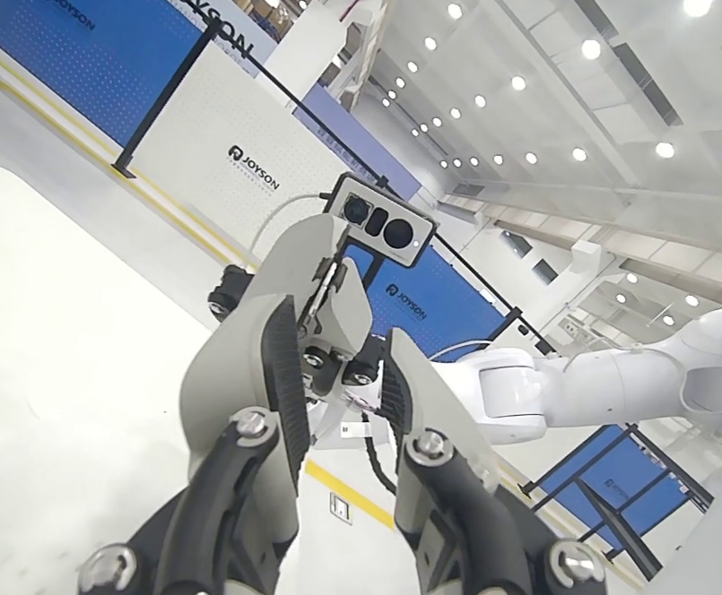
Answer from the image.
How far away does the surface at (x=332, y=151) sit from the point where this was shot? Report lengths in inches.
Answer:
Roughly 122.0in.
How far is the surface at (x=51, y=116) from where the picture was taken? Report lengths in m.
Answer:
2.802m or so.
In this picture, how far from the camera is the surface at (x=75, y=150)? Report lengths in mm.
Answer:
I'd say 2688mm.
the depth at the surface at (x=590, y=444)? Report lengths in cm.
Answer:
394.8cm from the camera.
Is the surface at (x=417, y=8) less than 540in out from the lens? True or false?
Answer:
true
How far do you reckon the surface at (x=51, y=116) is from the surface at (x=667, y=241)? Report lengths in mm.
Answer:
Roughly 7866mm.
